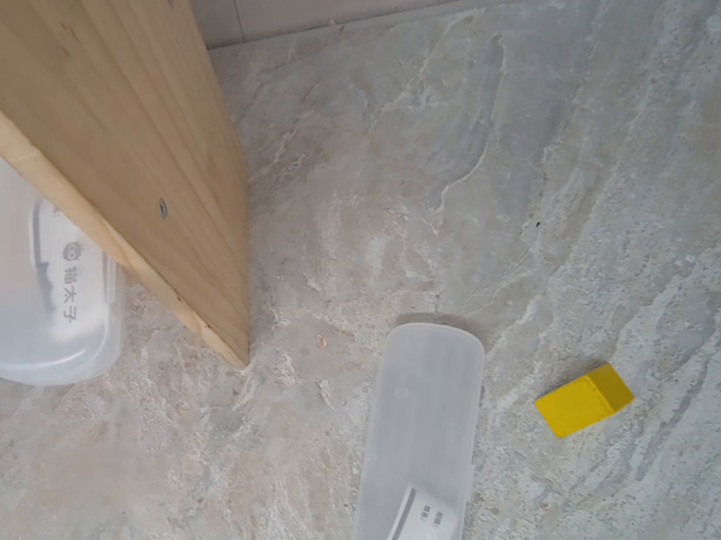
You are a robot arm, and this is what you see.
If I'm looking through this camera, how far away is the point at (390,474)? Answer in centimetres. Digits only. 38.1
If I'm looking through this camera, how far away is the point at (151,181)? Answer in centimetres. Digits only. 23.9
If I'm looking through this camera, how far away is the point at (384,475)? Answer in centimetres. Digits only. 38.2
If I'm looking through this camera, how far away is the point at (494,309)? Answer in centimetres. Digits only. 44.8
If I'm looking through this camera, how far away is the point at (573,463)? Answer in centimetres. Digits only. 40.6
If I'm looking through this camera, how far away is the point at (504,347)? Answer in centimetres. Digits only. 43.7
